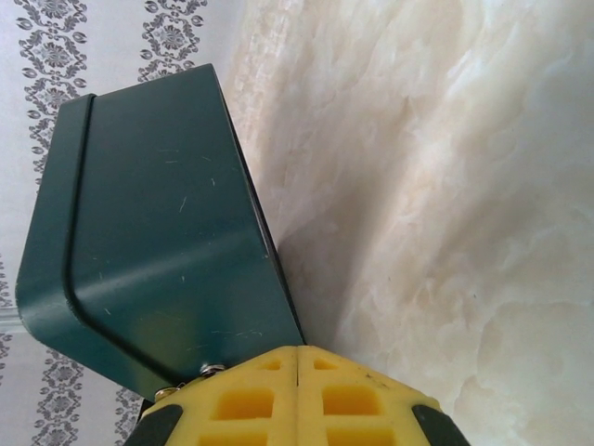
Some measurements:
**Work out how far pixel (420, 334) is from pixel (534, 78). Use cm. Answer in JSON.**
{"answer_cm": 11.0}

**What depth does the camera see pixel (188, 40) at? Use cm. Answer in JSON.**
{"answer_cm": 48.5}

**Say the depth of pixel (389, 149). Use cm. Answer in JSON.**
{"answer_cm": 19.0}

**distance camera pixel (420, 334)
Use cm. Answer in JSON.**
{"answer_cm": 16.5}

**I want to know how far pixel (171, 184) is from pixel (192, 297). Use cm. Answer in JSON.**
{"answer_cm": 3.8}

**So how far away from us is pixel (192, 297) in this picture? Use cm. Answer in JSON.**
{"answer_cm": 11.0}

